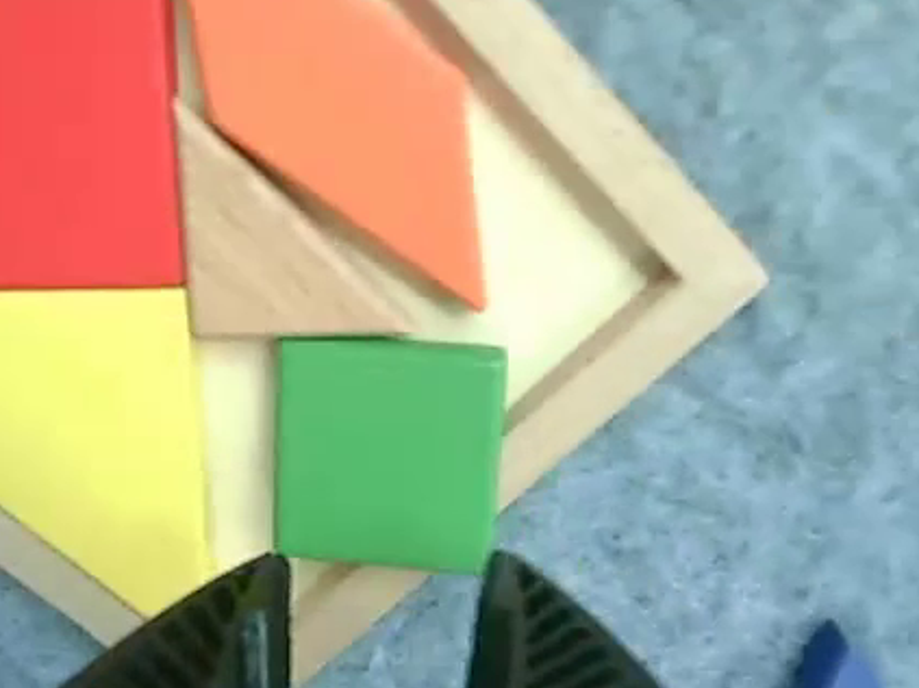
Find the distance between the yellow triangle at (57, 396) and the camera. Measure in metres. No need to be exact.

Maybe 0.15 m.

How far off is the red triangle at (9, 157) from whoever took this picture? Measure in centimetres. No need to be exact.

Maybe 14 cm.

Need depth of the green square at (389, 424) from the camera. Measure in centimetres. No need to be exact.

About 15 cm from the camera.

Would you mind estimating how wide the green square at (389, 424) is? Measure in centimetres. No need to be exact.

3 cm, roughly.

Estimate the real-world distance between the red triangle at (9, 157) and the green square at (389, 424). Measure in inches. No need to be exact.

Roughly 3 in in a straight line.

